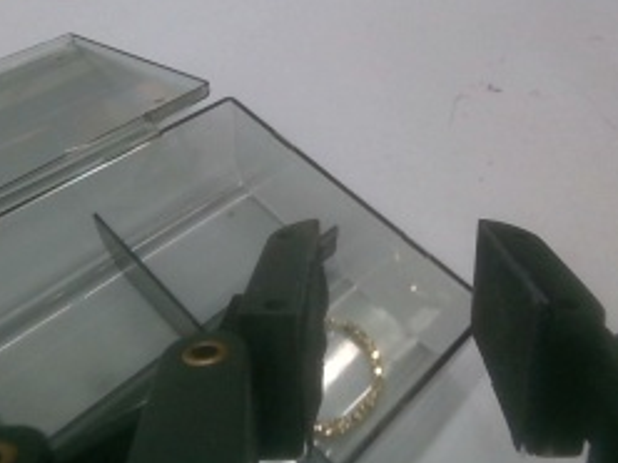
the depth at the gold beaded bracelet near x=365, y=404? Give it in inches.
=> Approx. 7.1 inches.
